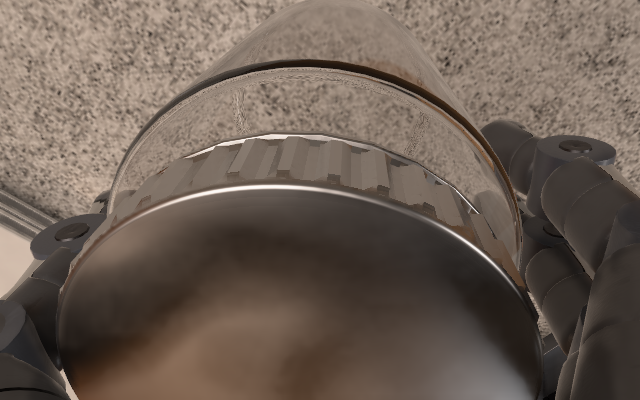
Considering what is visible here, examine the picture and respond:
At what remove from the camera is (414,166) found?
6.8 cm

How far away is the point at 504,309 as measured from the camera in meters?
0.064

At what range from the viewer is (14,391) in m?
0.064

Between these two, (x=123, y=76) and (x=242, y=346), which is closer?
(x=242, y=346)

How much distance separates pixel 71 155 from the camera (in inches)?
16.77

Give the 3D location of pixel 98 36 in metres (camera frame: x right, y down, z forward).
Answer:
(-0.191, -0.141, 0.373)

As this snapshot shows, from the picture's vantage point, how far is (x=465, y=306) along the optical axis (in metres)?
0.064

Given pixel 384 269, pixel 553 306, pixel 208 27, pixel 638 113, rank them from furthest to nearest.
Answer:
pixel 638 113 → pixel 208 27 → pixel 553 306 → pixel 384 269

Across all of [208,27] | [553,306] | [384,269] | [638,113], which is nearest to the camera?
[384,269]

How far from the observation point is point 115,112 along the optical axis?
0.406m

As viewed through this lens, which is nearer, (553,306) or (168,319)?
(168,319)

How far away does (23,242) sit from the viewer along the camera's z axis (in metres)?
0.414

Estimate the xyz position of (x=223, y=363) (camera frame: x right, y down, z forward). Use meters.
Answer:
(-0.017, 0.028, 0.074)

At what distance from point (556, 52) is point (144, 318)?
0.424 metres

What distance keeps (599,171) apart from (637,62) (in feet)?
1.317

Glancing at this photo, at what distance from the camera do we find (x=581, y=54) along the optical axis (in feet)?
1.272

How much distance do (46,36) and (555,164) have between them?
0.420 metres

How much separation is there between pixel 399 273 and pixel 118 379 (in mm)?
55

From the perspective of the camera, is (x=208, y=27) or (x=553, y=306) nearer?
(x=553, y=306)

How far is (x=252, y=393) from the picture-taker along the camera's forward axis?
7.8 cm

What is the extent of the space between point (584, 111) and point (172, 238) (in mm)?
455

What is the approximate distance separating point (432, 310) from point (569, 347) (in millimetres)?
45

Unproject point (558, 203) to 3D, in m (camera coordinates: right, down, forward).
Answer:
(0.050, 0.001, 0.090)
